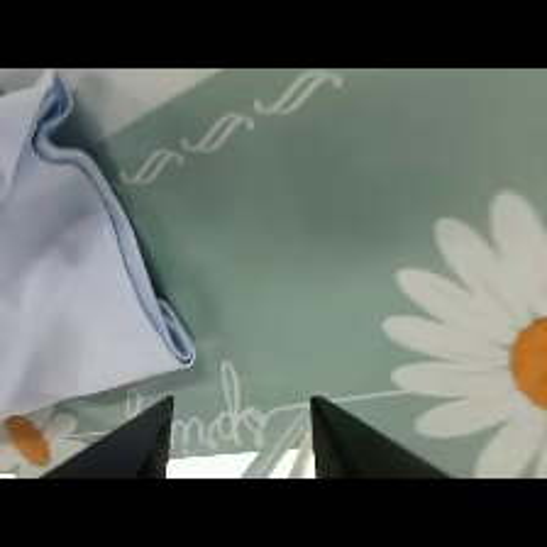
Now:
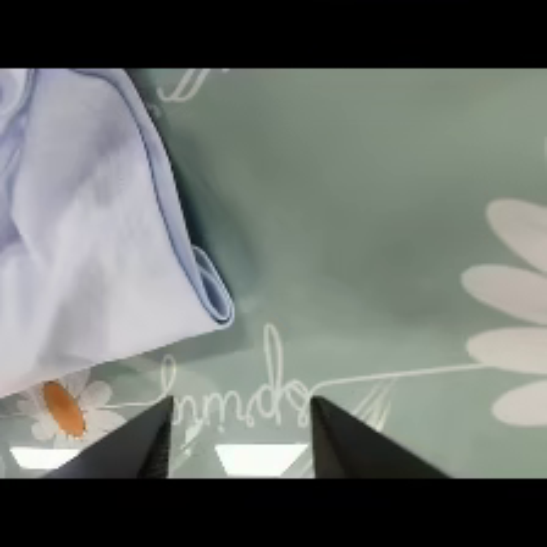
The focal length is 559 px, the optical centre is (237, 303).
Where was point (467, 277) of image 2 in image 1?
[387, 325]
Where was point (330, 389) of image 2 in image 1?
[283, 414]
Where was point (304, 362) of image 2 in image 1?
[258, 392]
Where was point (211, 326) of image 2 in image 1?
[175, 365]
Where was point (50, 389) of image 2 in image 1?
[12, 423]
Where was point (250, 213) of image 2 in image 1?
[206, 271]
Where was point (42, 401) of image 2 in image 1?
[5, 434]
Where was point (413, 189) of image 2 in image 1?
[343, 257]
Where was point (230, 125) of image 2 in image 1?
[187, 200]
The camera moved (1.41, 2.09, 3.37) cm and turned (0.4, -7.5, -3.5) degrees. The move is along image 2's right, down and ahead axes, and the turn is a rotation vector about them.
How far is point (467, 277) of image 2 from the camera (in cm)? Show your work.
Same point in image 1: (387, 325)
Lens distortion: small
With the camera's turn undone = (387, 325) rotated by (-0.4, 7.5, 3.5) degrees = (467, 342)
Parallax in y = 342 − 277 = 65 px
Pixels from centre = 342 − 303 = 39 px
Depth = (focal length × move down − pixels from centre × move ahead) / parallax = (559 × 2.09 − 39 × 3.37) / 65 = (1168.31 − 131.43) / 65 = 1036.88 / 65 = 16.0 cm
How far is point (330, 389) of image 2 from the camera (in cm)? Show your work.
Same point in image 1: (283, 414)
Lens distortion: small
With the camera's turn undone = (283, 414) rotated by (-0.4, 7.5, 3.5) degrees = (351, 425)
Parallax in y = 425 − 389 = 36 px
Pixels from centre = 425 − 303 = 122 px
Depth = (focal length × move down − pixels from centre × move ahead) / parallax = (559 × 2.09 − 122 × 3.37) / 36 = (1168.31 − 411.14) / 36 = 757.17 / 36 = 21.0 cm
